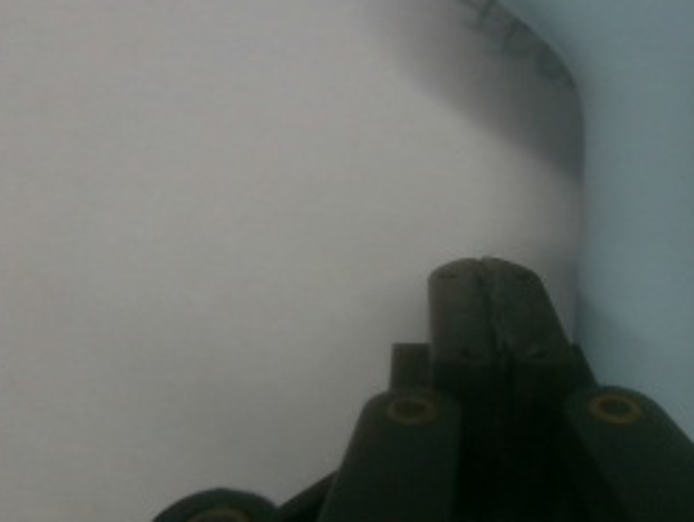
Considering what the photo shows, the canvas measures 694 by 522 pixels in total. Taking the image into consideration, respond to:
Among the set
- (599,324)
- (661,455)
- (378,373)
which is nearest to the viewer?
(661,455)

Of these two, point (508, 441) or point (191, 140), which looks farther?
point (191, 140)

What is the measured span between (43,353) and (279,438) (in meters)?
0.050

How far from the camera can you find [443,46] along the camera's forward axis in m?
0.131

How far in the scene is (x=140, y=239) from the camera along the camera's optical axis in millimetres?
131

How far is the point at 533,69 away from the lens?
12.7cm

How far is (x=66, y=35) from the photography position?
14.3cm

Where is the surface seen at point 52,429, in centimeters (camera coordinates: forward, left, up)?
(12.6, 5.6, -3.3)

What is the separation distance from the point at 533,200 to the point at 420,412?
2.53 inches

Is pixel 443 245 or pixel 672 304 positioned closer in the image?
pixel 672 304

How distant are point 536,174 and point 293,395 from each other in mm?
65

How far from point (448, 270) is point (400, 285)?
0.015 meters

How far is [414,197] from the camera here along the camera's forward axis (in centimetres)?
12.5

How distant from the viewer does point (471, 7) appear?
0.432 feet

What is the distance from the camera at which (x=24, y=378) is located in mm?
129

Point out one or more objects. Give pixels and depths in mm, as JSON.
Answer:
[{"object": "brush handle", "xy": [655, 253], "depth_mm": 97}]

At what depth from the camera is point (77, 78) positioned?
14.1 centimetres

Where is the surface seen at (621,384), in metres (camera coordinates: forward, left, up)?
(0.085, -0.040, -0.018)
